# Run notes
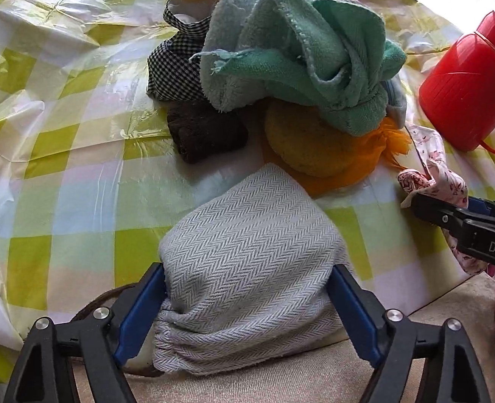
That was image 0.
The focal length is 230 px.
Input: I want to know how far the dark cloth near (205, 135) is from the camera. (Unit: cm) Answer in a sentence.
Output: The picture puts the dark cloth near (205, 135) at a depth of 14.7 cm.
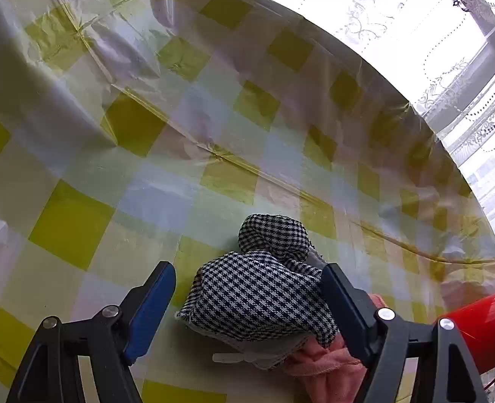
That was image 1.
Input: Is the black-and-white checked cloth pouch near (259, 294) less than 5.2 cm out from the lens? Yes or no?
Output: No.
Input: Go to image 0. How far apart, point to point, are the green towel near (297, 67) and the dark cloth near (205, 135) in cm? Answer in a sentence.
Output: The vector from the green towel near (297, 67) to the dark cloth near (205, 135) has a length of 7.4 cm.
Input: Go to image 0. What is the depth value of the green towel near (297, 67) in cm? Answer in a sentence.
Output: The estimated depth of the green towel near (297, 67) from the camera is 10.5 cm.
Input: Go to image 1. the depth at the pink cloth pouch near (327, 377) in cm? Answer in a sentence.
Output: Looking through the camera, the pink cloth pouch near (327, 377) is about 12.3 cm away.
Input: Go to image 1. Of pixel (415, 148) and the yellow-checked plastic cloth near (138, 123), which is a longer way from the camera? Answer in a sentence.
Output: Between pixel (415, 148) and the yellow-checked plastic cloth near (138, 123), the object deeper in the scene is pixel (415, 148).
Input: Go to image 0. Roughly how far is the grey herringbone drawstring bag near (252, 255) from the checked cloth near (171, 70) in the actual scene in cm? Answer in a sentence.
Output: The Euclidean distance from the grey herringbone drawstring bag near (252, 255) to the checked cloth near (171, 70) measures 15.5 cm.
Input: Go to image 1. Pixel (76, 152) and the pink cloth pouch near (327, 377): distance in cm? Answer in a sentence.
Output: As the crow flies, pixel (76, 152) to the pink cloth pouch near (327, 377) is 25.6 cm.
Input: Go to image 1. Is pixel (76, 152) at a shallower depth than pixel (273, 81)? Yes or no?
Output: Yes.
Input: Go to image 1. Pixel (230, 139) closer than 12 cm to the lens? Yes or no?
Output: No.
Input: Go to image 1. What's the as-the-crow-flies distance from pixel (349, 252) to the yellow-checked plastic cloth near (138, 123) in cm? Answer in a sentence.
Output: The straight-line distance between pixel (349, 252) and the yellow-checked plastic cloth near (138, 123) is 26.8 cm.
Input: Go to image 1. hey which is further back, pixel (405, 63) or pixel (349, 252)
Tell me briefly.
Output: For pixel (405, 63) versus pixel (349, 252), the deeper object is pixel (405, 63).
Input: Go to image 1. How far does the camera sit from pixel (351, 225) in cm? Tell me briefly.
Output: The z-distance from the camera to pixel (351, 225) is 28.8 cm.
